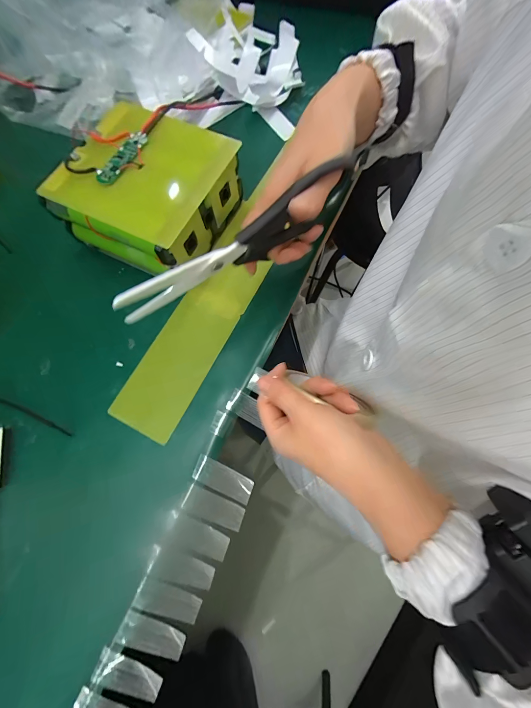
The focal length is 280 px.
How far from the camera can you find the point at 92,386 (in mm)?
279

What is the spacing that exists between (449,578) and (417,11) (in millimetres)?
408

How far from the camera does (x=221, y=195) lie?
0.29 metres

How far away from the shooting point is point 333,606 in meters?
0.80

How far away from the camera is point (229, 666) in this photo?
2.278 ft

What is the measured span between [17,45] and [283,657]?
129.2 cm

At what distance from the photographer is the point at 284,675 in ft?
2.42

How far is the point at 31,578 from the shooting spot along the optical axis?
0.23 meters

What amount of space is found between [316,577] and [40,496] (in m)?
0.84

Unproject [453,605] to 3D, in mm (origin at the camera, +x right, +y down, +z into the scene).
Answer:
(93, 125, 140)

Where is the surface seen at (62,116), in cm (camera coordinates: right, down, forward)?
(-26.7, -31.4, 37.1)

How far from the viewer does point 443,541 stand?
146 millimetres

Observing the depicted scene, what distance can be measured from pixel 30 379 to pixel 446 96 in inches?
18.02

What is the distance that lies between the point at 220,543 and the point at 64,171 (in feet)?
1.14

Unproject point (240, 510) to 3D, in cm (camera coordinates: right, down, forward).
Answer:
(-2.1, 13.2, 23.7)

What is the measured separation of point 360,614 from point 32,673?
34.57 inches

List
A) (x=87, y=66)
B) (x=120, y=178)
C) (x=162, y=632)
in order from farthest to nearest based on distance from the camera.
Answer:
(x=87, y=66) → (x=120, y=178) → (x=162, y=632)

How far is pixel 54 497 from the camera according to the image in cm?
25.4

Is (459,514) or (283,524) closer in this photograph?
(459,514)

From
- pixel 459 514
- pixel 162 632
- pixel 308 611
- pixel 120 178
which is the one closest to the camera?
pixel 459 514

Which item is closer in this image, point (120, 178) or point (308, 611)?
point (120, 178)

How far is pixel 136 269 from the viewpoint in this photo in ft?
1.03

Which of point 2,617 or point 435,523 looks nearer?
point 435,523
